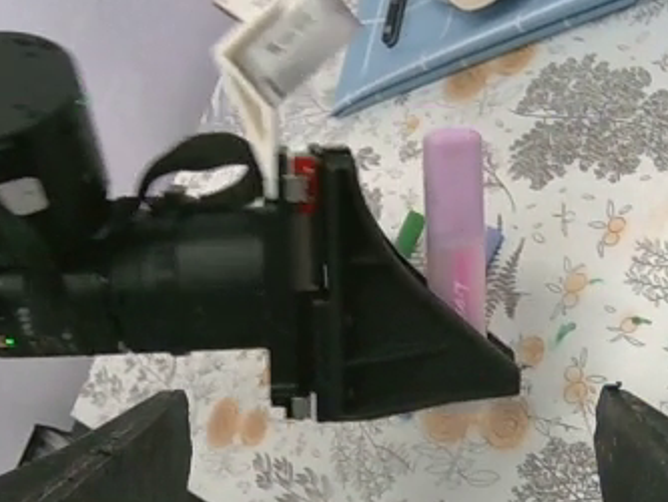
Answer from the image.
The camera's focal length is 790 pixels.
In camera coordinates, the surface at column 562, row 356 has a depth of 391 millimeters.
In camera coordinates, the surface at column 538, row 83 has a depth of 491 millimeters.
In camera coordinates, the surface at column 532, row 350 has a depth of 406 millimeters.
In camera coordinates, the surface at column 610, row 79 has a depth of 447 millimeters.
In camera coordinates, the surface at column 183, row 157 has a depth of 298 millimeters.
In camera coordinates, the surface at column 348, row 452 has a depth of 475 millimeters.
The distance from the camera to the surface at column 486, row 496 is 388 millimeters.
